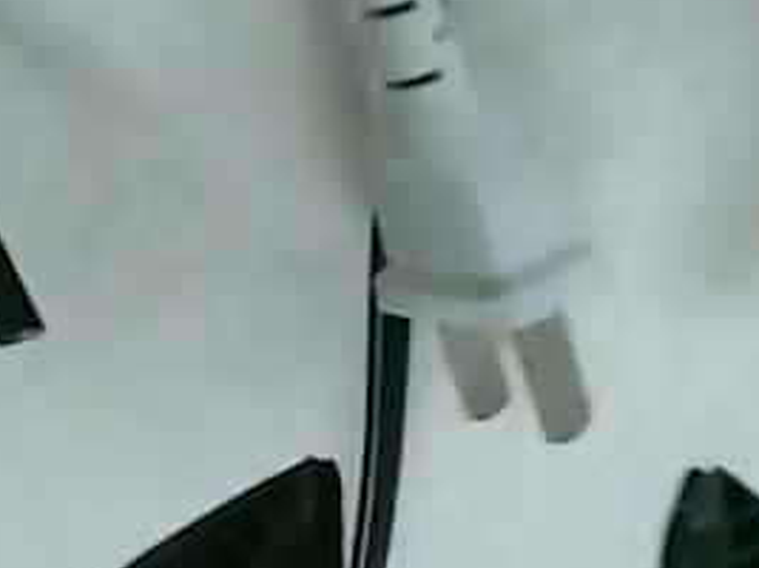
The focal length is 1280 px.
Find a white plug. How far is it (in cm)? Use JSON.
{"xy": [484, 254], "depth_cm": 13.5}
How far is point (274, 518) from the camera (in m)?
0.12
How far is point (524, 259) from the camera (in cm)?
13.6
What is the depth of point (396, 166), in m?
0.13
